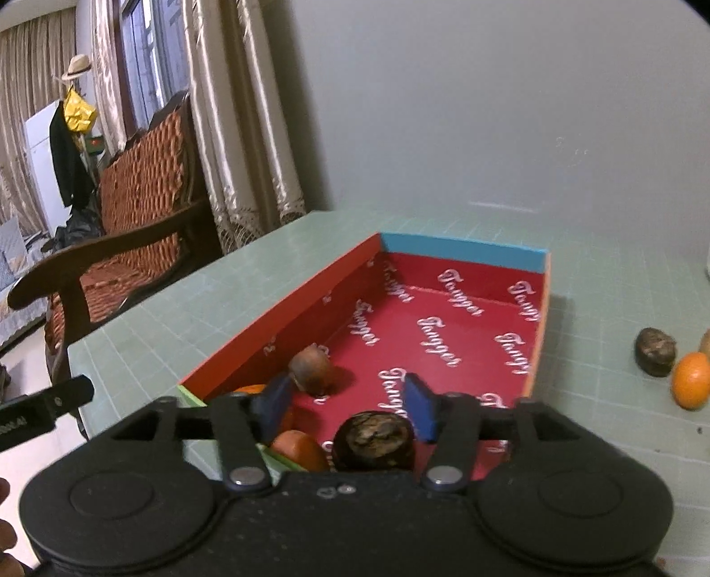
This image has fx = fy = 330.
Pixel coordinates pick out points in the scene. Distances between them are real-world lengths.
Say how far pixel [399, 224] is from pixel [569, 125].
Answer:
~30.3 centimetres
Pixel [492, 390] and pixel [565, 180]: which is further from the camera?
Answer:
pixel [565, 180]
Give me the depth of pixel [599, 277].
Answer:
~28.8 centimetres
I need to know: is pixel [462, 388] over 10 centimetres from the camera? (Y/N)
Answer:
Y
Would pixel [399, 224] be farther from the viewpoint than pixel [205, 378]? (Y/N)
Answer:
Y
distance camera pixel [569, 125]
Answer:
~34.6 centimetres
